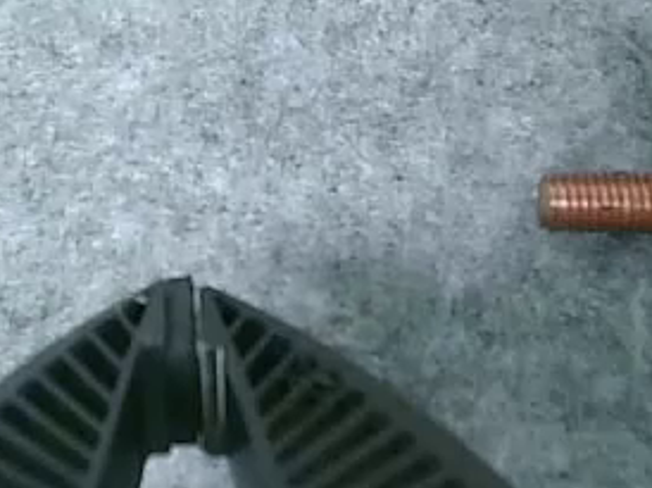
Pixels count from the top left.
From the camera, how far is the point at (646, 153), in cm? Roughly is fine. Say it as you would aloud.
eighteen centimetres
Along the viewing direction, how far away is the point at (308, 220), in cm? Roughly is fine. Say it as you would aloud.
eighteen centimetres
Depth to the point at (472, 367), please. (in cm) Roughly is fine. Say it as you would aloud.
seventeen centimetres
Is the separation between the point at (446, 313) and the camera under 9 centimetres? True or false?
false
How far is the point at (646, 153) to the point at (308, 220), in cm? Roughly is fine. Say it as you would aloud.
six centimetres
Depth of the point at (603, 117) from the viewer, in cm? Roughly is fine. Say it as you would aloud.
eighteen centimetres
Depth estimate for the point at (84, 184), please. (in cm) Roughly is fine. Say it as you would aloud.
eighteen centimetres
